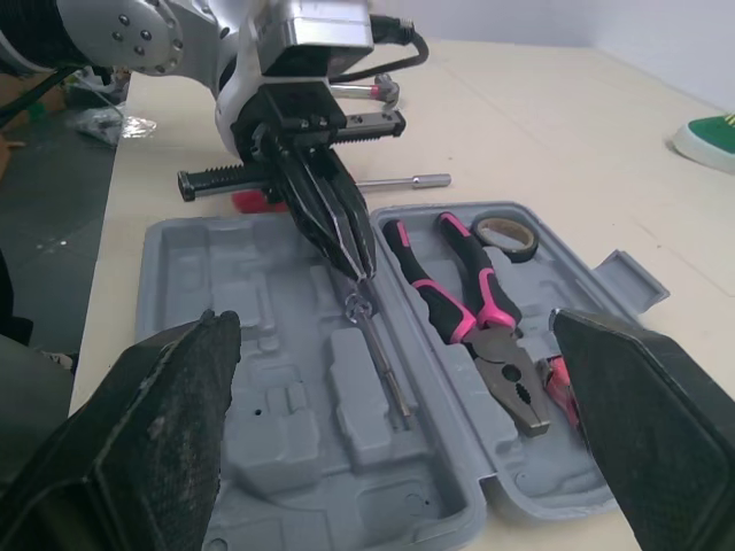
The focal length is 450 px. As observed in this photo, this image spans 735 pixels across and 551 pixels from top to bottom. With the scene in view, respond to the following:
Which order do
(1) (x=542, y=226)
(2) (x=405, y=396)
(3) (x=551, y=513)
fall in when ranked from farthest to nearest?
(1) (x=542, y=226) → (2) (x=405, y=396) → (3) (x=551, y=513)

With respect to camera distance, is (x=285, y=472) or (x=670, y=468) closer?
(x=670, y=468)

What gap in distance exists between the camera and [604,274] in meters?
0.264

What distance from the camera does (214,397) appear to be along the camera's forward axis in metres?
0.083

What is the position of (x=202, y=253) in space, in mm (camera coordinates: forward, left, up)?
(253, 94, 13)

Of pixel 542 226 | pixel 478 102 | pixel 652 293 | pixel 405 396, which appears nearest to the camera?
pixel 405 396

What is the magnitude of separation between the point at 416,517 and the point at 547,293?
15.7 cm

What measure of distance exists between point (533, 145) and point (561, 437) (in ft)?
1.124

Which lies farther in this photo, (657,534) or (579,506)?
(579,506)

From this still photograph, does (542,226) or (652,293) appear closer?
(652,293)

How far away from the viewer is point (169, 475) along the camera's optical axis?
0.063m

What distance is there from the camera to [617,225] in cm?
35.3

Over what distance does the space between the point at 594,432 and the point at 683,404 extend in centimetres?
2.6

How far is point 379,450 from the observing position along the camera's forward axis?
174mm

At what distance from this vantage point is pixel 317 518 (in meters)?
0.157

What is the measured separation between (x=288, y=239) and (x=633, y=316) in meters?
0.198

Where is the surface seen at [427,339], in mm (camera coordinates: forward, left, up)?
(216, -28, -30)

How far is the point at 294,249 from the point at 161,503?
211 millimetres

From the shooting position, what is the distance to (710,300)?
0.968 ft

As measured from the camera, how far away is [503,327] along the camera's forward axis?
228mm

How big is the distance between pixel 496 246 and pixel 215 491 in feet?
0.795

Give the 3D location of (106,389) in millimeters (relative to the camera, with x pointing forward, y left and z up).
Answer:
(62, 37, -16)

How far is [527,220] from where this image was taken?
12.11 inches
